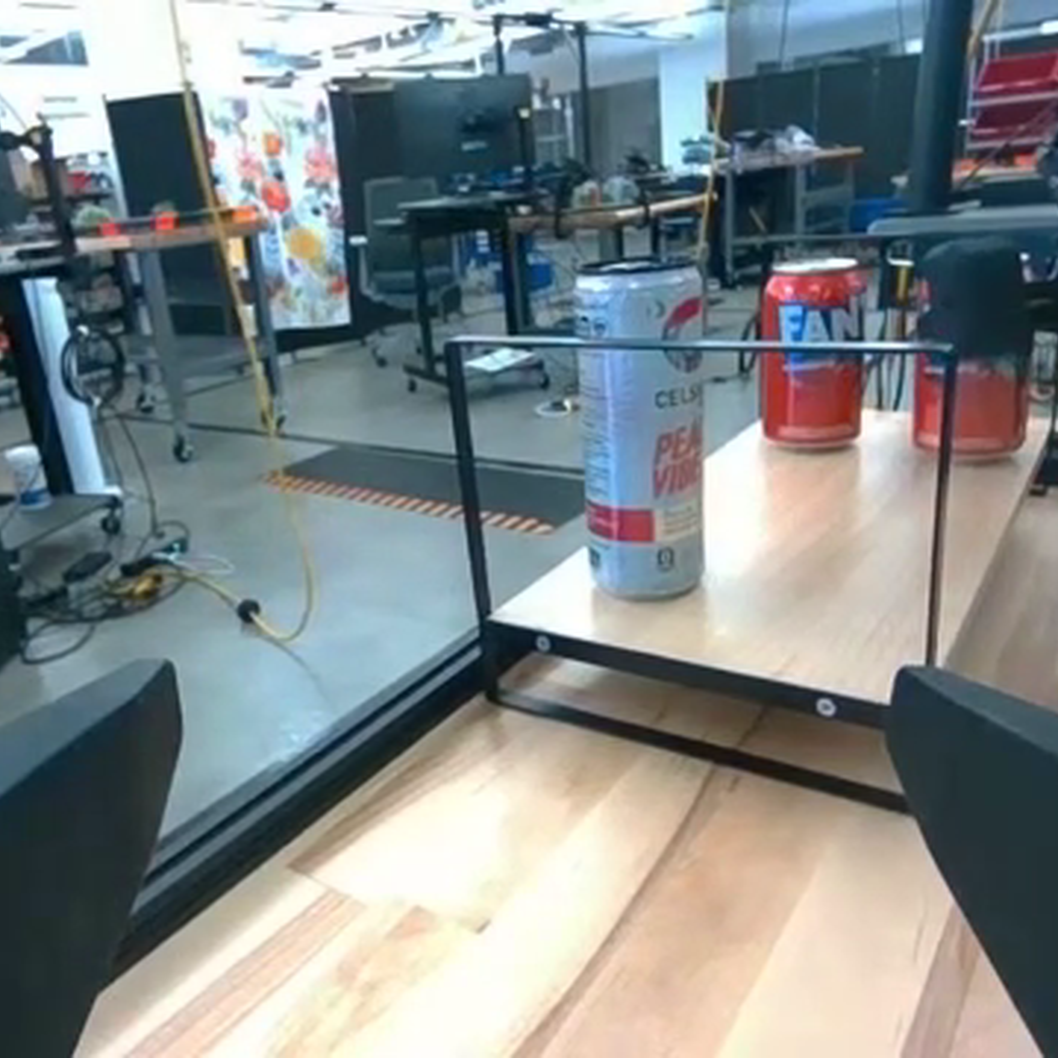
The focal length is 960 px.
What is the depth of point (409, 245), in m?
4.698
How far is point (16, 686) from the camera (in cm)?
233.2
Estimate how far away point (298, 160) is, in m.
5.040
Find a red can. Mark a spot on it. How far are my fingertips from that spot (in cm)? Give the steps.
Where the fingertips would meet: pixel (540, 705), depth ≈ 11.0 cm
Red can: pixel (812, 307), depth ≈ 61.2 cm
Forward = object depth - fingertip depth = 61.2 - 11.0 = 50.2 cm
Right of the fingertips ≈ 22.3 cm
Down from the fingertips ≈ -16.9 cm
Total distance = √(forward² + right² + down²) = √(50.2² + 22.3² + (-16.9)²) = 57.5 cm
